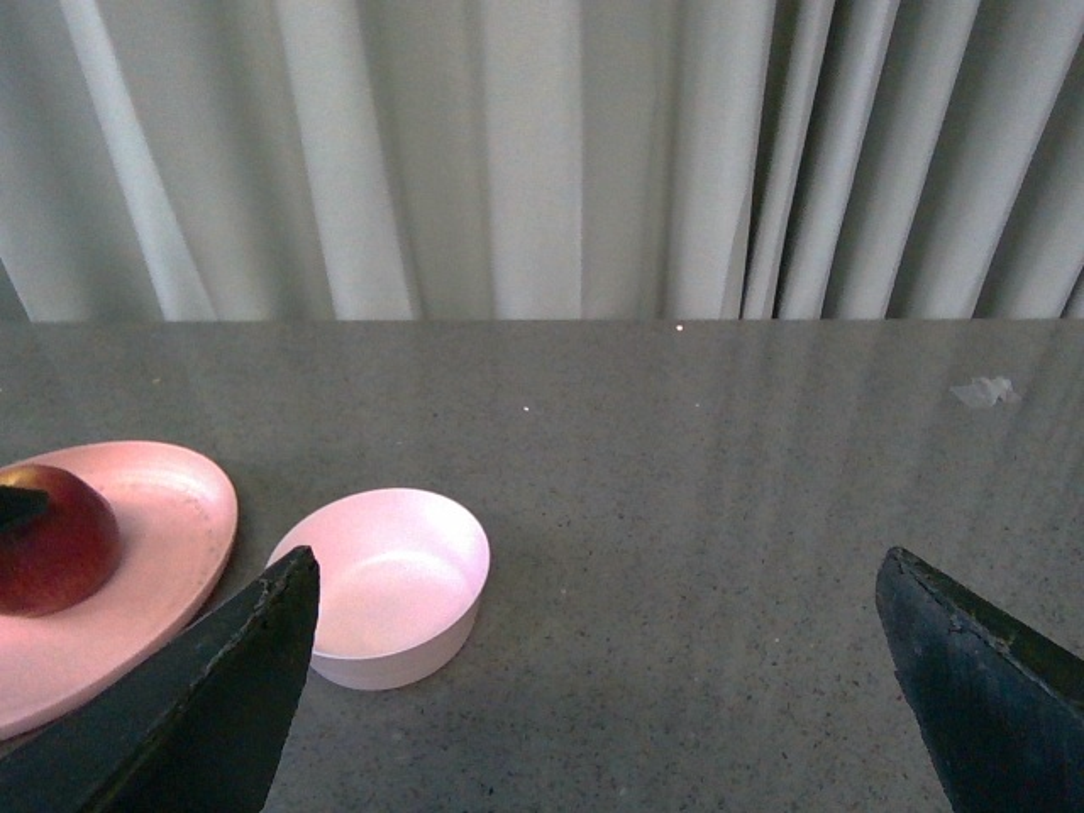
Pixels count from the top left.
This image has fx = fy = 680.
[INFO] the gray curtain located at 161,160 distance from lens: 61.9 cm
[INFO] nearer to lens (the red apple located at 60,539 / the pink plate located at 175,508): The red apple
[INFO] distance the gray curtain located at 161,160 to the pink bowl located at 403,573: 47.6 cm
